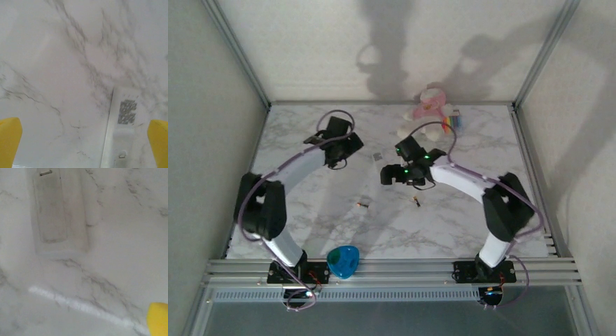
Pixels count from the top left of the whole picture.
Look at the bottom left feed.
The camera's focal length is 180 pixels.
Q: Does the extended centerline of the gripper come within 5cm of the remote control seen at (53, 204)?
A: Yes.
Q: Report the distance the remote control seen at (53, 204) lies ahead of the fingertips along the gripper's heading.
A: 8.1cm.
